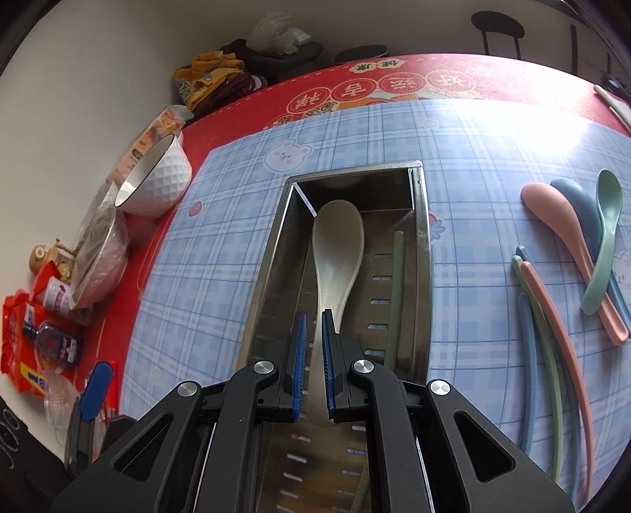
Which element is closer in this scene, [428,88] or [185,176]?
[428,88]

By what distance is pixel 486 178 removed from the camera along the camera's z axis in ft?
0.49

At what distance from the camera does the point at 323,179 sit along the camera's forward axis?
0.523 feet

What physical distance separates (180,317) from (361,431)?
7.55 inches

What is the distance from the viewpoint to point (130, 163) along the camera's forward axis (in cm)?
45.1

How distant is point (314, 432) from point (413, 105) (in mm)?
320

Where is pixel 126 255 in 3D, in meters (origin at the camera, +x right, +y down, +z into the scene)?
(-0.306, -0.011, 0.320)

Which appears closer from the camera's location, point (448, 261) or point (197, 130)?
point (448, 261)

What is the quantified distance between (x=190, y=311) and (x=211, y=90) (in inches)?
26.24

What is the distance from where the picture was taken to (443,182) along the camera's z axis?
6.47 inches

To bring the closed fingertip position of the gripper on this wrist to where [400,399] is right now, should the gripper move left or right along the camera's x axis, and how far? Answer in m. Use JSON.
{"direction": "right", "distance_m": 0.024}

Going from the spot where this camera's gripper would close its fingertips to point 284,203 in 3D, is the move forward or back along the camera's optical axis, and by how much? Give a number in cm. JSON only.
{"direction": "forward", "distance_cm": 3.1}

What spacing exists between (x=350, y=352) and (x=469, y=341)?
8.2 centimetres

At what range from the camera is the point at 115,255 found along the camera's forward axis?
0.27m

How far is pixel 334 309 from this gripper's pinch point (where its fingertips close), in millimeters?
19

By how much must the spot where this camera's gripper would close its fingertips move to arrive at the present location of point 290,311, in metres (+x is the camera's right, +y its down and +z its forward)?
(-0.015, -0.004, 0.031)

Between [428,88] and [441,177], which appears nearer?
[441,177]

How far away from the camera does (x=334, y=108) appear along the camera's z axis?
0.27 metres

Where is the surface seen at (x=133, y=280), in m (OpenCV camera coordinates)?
(-0.264, 0.027, 0.290)

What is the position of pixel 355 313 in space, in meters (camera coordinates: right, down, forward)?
(0.028, 0.032, 0.149)

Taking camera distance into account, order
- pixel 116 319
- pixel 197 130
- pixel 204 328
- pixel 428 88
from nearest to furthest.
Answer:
1. pixel 204 328
2. pixel 428 88
3. pixel 116 319
4. pixel 197 130

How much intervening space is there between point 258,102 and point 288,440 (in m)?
0.51

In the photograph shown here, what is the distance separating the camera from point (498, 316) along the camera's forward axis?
0.363 ft

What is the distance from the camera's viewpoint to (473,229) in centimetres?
13.9

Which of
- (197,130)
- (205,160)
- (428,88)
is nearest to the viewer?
(428,88)

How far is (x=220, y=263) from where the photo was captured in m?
0.22

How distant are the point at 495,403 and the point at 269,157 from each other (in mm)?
312
